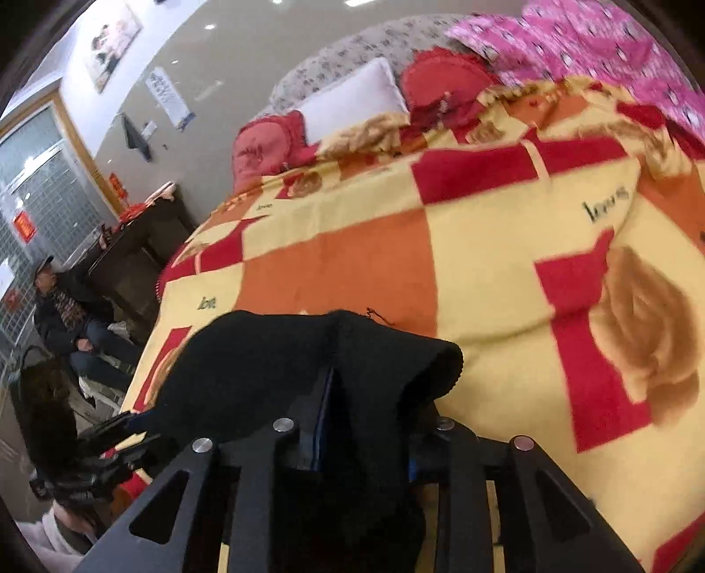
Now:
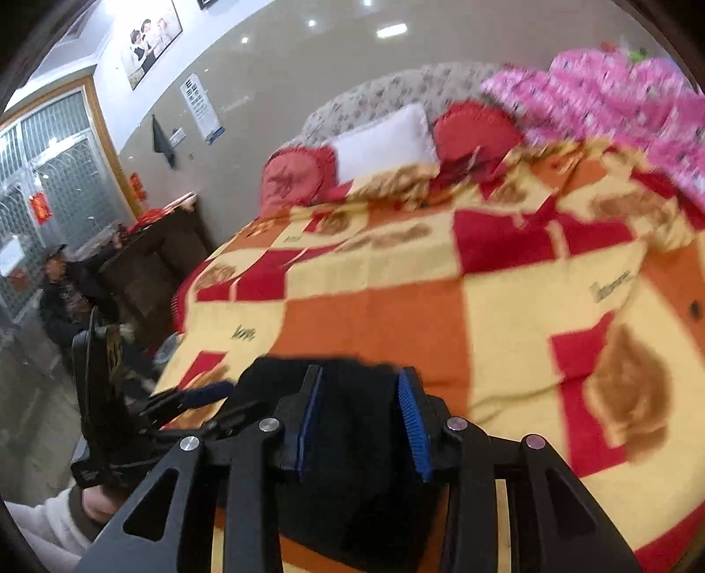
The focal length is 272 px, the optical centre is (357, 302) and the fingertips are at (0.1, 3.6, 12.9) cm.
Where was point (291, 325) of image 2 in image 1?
[248, 286]
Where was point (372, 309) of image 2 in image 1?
[326, 255]
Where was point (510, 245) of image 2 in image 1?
[480, 168]
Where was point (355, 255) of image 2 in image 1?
[306, 203]
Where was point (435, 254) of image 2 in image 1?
[391, 187]
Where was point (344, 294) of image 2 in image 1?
[297, 244]
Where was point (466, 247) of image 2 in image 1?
[427, 175]
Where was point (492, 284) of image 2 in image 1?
[460, 211]
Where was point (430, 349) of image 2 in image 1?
[390, 287]
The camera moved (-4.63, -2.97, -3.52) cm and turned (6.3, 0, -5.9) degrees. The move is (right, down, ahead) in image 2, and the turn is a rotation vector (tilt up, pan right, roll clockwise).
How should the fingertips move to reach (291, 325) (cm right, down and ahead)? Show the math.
In image 1: (248, 286)
Lens distortion: too large to triangulate
Estimated depth: about 35.5 cm
Right of the camera = (x - centre x) * depth / focal length = (291 - 357) * 35.5 / 272 = -8.6 cm
Down from the camera = (y - centre y) * depth / focal length = (325 - 302) * 35.5 / 272 = 3.0 cm
Offset = (right, down, depth) - fingertips = (-8.6, 3.0, 35.5) - (0.1, 3.6, 12.9) = (-8.7, -0.6, 22.6) cm
Between the fingers? no
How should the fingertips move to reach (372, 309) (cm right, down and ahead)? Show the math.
In image 1: (326, 255)
Lens distortion: small
Corrected for the turn = (326, 255) rotated by (-6.3, 0, 5.9) degrees = (330, 282)
Shift in x = 330 - 372 = -42 px
Pixels from centre = 330 - 357 = -27 px
Depth = (focal length * move right - pixels from centre * move ahead) / shift = (272 * (-4.63) - (-27) * (-3.52)) / (-42) = (-1259.36 - 95.04) / (-42) = -1354.4 / (-42) = 32.2 cm
Right of the camera = (x - centre x) * depth / focal length = (372 - 357) * 32.2 / 272 = 1.8 cm
Down from the camera = (y - centre y) * depth / focal length = (309 - 302) * 32.2 / 272 = 0.8 cm
Offset = (right, down, depth) - fingertips = (1.8, 0.8, 32.2) - (0.1, 3.6, 12.9) = (1.7, -2.8, 19.3) cm
Between the fingers? no
